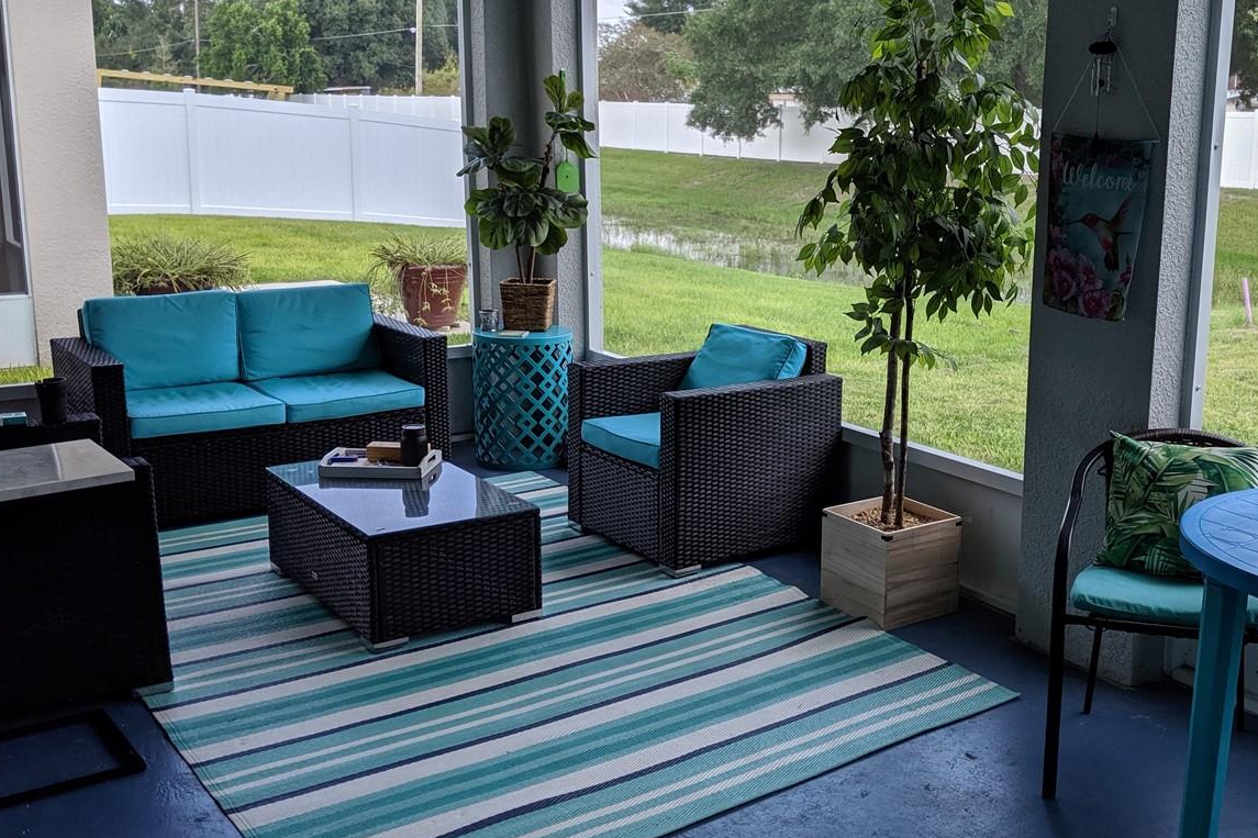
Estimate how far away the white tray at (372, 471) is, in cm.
442.4
